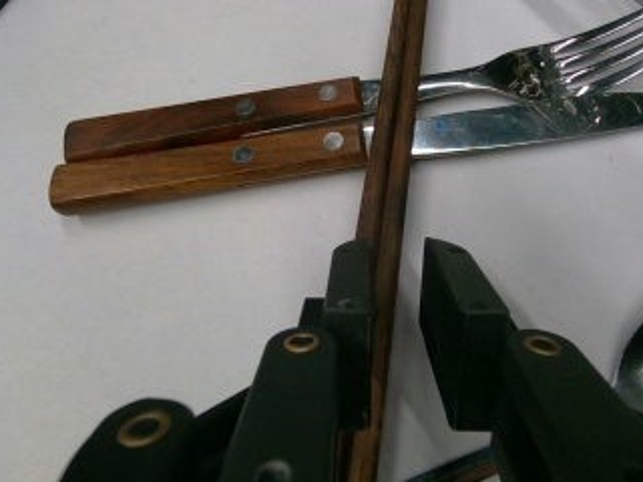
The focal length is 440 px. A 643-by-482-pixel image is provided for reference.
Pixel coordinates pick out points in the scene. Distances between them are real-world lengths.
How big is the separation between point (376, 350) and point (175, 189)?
7.7 cm

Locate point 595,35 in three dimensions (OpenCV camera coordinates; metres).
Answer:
(0.089, -0.067, 0.135)

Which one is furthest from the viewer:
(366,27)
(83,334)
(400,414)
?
(366,27)

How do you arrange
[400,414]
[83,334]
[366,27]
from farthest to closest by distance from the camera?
1. [366,27]
2. [83,334]
3. [400,414]

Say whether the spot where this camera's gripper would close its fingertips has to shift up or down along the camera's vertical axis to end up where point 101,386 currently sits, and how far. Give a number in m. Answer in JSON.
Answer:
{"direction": "down", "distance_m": 0.032}

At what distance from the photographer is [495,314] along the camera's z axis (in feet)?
0.23

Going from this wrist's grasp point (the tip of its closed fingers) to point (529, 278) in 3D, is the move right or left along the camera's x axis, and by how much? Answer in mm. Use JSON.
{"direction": "right", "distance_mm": 40}

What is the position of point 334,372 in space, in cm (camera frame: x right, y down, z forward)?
(0.2, 1.9, 6.2)

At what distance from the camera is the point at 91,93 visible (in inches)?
6.48

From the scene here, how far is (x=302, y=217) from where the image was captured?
133 millimetres

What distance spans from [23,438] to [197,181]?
0.08m

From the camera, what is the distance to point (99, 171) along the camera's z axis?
13.7cm

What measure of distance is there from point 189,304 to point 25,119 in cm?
10.0

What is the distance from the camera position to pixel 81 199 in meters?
0.14

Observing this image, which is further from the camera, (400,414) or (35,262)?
(35,262)

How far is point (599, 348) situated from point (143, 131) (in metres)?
0.14

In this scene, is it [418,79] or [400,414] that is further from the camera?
[418,79]

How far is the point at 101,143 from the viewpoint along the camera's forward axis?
141 millimetres

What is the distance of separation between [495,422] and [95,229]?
12.9cm

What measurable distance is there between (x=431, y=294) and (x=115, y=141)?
11.0 centimetres

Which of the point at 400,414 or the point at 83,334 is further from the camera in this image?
the point at 83,334

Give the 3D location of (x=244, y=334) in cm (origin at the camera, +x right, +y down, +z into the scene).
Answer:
(-2.1, 2.6, 12.3)

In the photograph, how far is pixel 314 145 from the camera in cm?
13.0

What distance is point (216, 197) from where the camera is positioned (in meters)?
0.14

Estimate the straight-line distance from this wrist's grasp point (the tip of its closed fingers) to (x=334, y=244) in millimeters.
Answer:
23

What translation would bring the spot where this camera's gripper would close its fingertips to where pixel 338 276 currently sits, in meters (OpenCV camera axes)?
(-0.014, -0.002, -0.029)

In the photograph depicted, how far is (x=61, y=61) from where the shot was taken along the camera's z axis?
0.567ft
